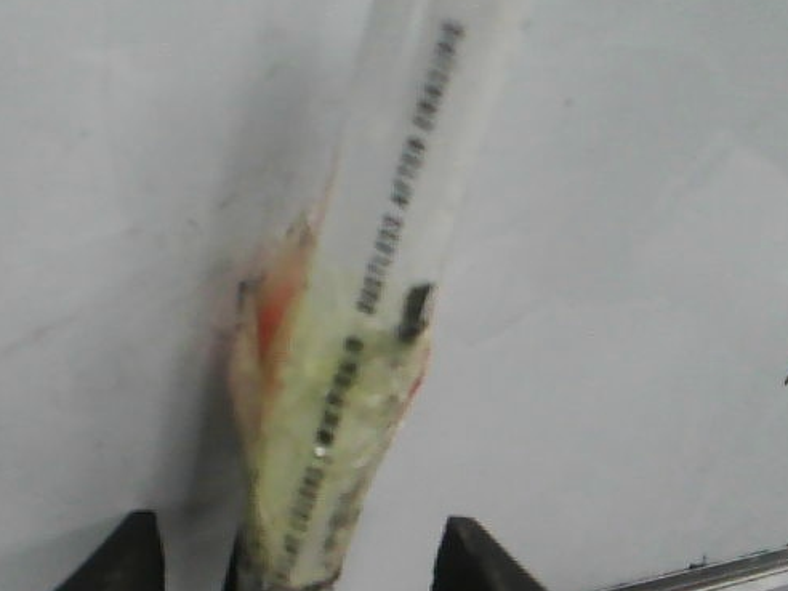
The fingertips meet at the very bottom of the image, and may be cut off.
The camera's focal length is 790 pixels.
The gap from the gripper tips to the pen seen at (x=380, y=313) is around 0.051 m.
